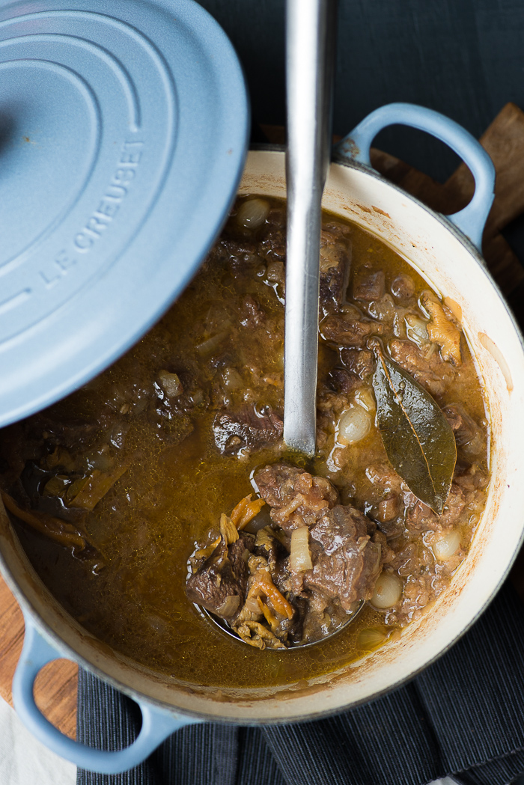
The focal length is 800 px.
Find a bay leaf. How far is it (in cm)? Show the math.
Location: (413, 431)
Edges: (376, 338), (442, 511)
Size in the image = √((442 − 376)² + (511 − 338)²) = 185 px
Real size ≈ 8.6 cm
Distance from the camera = focal length × real size ÷ size in the image = 800 × 8.6 ÷ 185 = 37.2 cm
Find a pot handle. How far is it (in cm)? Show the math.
Location: (66, 744)
Edges: (16, 673), (147, 755)
Size in the image = √((147 − 16)² + (755 − 673)²) = 155 px
Real size ≈ 6.4 cm
Distance from the camera = focal length × real size ÷ size in the image = 800 × 6.4 ÷ 155 = 33.0 cm
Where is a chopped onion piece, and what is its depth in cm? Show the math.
Location: (300, 550)
Edges: (299, 572), (301, 526)
Size in the image = √((301 − 299)² + (572 − 526)²) = 46 px
Real size ≈ 2.1 cm
Distance from the camera = focal length × real size ÷ size in the image = 800 × 2.1 ÷ 46 = 36.5 cm
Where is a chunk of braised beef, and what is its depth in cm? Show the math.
Location: (345, 557)
Edges: (344, 609), (345, 507)
Size in the image = √((345 − 344)² + (609 − 507)²) = 102 px
Real size ≈ 4.6 cm
Distance from the camera = focal length × real size ÷ size in the image = 800 × 4.6 ÷ 102 = 36.1 cm
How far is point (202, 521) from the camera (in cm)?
37.8
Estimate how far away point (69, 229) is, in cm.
27.5
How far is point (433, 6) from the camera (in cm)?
50.3
